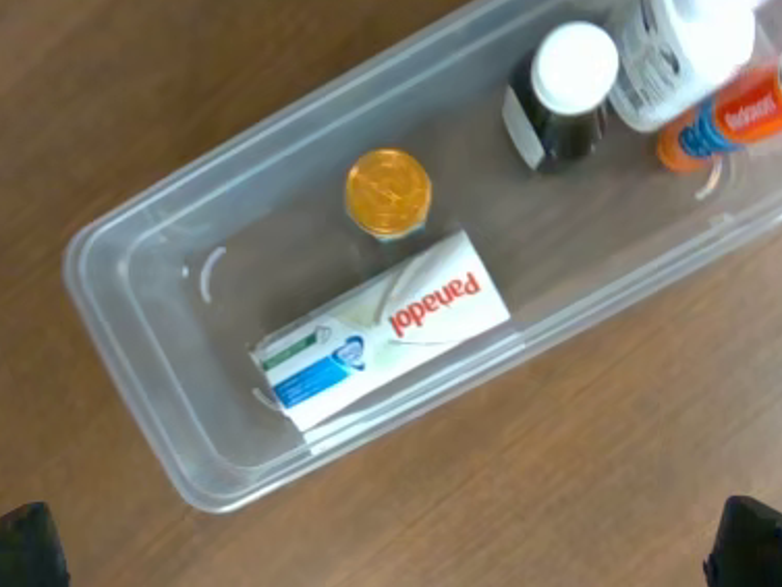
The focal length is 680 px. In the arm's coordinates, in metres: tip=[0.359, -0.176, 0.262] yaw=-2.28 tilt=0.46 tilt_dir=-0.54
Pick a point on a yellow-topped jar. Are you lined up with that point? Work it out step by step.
Yellow-topped jar: pixel (388, 189)
Going straight down, the gripper lands at: (431, 367)
Gap right in the picture ≈ -0.021 m
Gap up in the picture ≈ 0.084 m
Picture right, in the arm's axes = (cos(yaw), sin(yaw)) = (cos(-2.28), sin(-2.28)) = (-0.651, -0.759)
Picture up, in the arm's axes = (-sin(yaw), cos(yaw)) = (0.759, -0.651)
Move = gap right × picture right + gap up × picture up = -0.021 × (-0.651, -0.759) + 0.084 × (0.759, -0.651) = (0.077, -0.039) m
New position = tip + move = (0.359, -0.176) + (0.077, -0.039) = (0.436, -0.215) m
Distance to move = √(0.077² + (-0.039)²) = 0.086 m
Lined up (within 0.02 m)? 0.086 ≥ 0.02, so no
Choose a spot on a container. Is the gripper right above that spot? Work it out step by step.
Container: pixel (229, 247)
Going straight down, the gripper lands at: (431, 367)
Gap right in the picture ≈ -0.113 m
Gap up in the picture ≈ 0.061 m
Picture right, in the arm's axes = (cos(yaw), sin(yaw)) = (cos(-2.28), sin(-2.28)) = (-0.651, -0.759)
Picture up, in the arm's axes = (-sin(yaw), cos(yaw)) = (0.759, -0.651)
Move = gap right × picture right + gap up × picture up = -0.113 × (-0.651, -0.759) + 0.061 × (0.759, -0.651) = (0.120, 0.046) m
New position = tip + move = (0.359, -0.176) + (0.120, 0.046) = (0.479, -0.130) m
Distance to move = √(0.120² + 0.046²) = 0.129 m
Lined up (within 0.02 m)? 0.129 ≥ 0.02, so no
